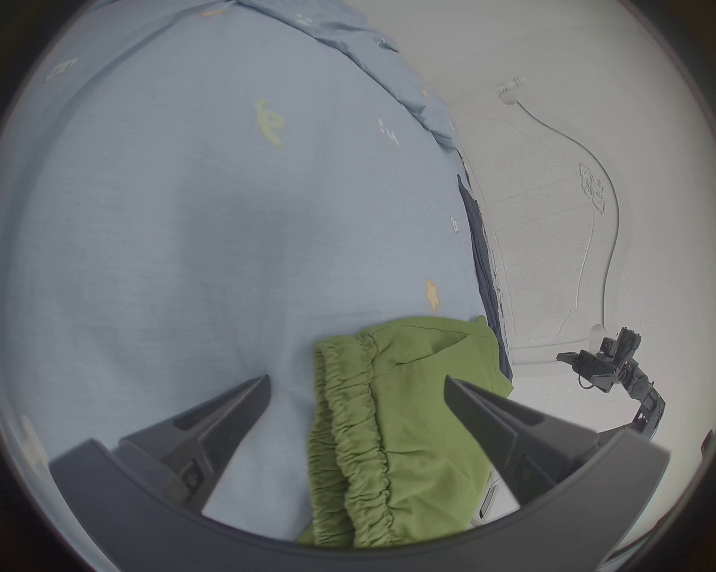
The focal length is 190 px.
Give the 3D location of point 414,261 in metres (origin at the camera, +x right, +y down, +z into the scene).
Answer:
(0.058, -0.025, 0.196)

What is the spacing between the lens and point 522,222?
0.654m

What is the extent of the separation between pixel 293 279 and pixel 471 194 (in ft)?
2.885

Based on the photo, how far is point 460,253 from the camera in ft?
1.123

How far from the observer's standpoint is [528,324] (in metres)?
0.652

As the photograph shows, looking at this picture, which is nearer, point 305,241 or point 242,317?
point 242,317

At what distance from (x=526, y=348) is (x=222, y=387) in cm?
101.1

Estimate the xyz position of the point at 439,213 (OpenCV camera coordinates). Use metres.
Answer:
(0.140, -0.125, 0.303)

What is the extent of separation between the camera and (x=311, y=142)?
0.409 ft

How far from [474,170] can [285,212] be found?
1068mm

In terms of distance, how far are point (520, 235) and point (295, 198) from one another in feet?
3.088

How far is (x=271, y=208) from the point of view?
94 millimetres

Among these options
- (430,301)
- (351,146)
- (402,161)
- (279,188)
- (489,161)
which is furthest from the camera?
(489,161)

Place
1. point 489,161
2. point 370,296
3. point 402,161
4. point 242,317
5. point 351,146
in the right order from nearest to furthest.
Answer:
point 242,317 < point 370,296 < point 351,146 < point 402,161 < point 489,161

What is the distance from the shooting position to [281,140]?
4.15 inches

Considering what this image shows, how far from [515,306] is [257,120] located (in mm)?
980

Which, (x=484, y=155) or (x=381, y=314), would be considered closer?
(x=381, y=314)

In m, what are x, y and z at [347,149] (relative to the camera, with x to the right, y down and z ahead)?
(-0.009, -0.126, 0.155)

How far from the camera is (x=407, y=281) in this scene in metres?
0.178

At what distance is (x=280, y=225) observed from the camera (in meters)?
0.097

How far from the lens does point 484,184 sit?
0.757 meters

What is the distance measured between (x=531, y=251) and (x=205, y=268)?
3.240ft

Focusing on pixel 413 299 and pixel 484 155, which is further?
pixel 484 155
